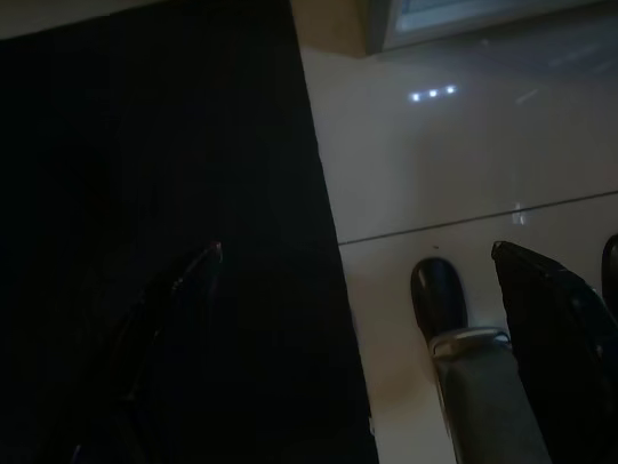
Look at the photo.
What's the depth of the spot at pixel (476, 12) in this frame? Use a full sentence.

The scene depth at the spot at pixel (476, 12) is 50.8 centimetres.

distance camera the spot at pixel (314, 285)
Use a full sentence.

The estimated depth of the spot at pixel (314, 285) from the camera is 62.4 centimetres.

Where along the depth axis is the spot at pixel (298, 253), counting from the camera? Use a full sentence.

Looking through the camera, the spot at pixel (298, 253) is about 62.6 centimetres away.

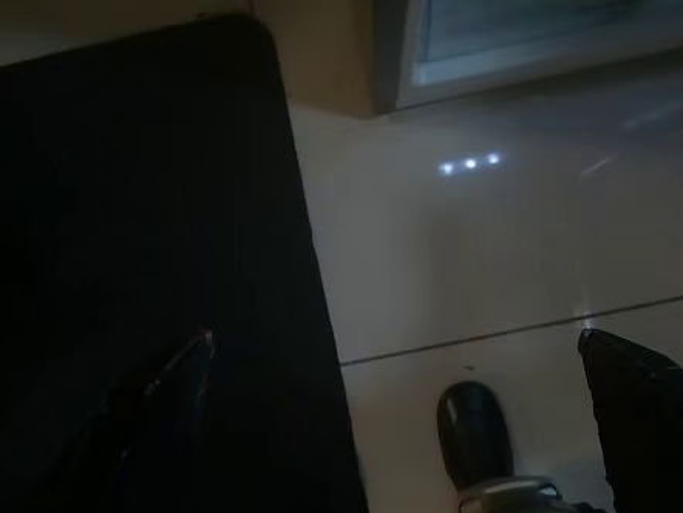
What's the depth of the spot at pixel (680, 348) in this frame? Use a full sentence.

The scene depth at the spot at pixel (680, 348) is 59.7 centimetres.

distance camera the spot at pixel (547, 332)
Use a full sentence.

The estimated depth of the spot at pixel (547, 332) from the camera is 61.0 centimetres.

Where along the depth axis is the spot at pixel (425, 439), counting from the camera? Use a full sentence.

Looking through the camera, the spot at pixel (425, 439) is about 60.9 centimetres away.

